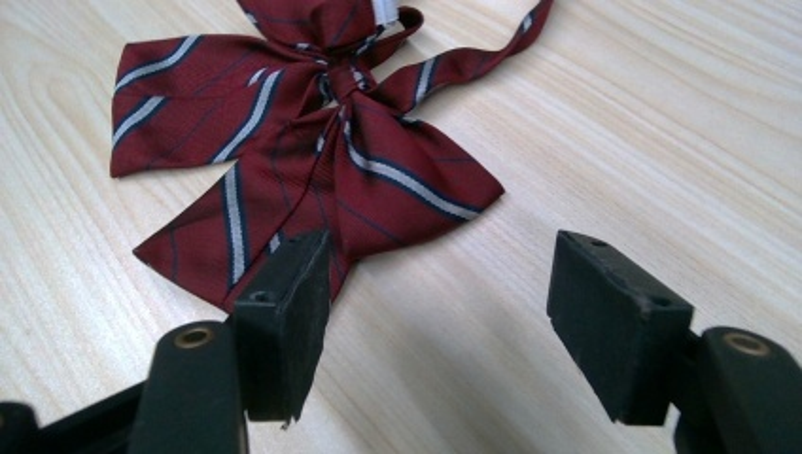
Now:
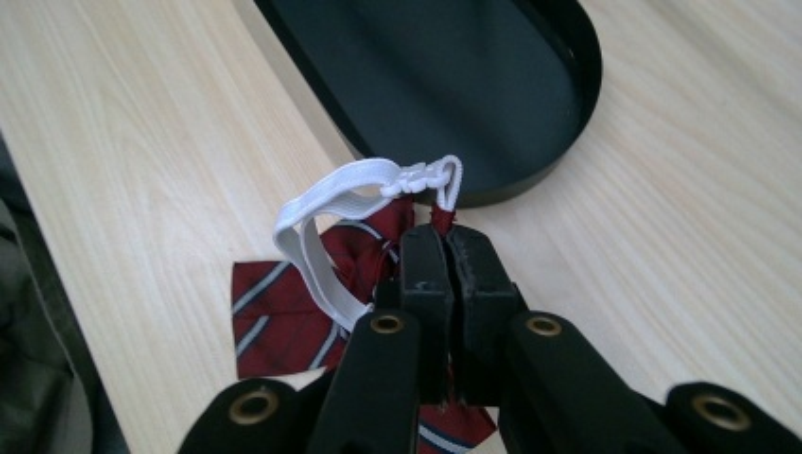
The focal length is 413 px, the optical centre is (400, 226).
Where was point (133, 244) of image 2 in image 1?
out of view
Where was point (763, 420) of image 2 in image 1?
on the gripper
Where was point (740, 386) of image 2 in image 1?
[793, 65]
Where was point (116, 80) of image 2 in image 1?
out of view
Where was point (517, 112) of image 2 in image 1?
out of view
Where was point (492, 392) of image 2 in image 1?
on the gripper
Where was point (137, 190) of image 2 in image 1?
out of view
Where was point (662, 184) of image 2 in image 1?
out of view
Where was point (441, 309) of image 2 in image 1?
on the gripper
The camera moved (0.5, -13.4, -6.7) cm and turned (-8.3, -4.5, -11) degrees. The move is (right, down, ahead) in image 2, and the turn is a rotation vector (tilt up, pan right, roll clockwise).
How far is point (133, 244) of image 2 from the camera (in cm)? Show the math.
Match in image 1: out of view, so can't triangulate
Depth ≈ 24.6 cm
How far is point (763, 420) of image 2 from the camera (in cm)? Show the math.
Match in image 1: it moves with the camera, so can't triangulate
Depth ≈ 5.3 cm
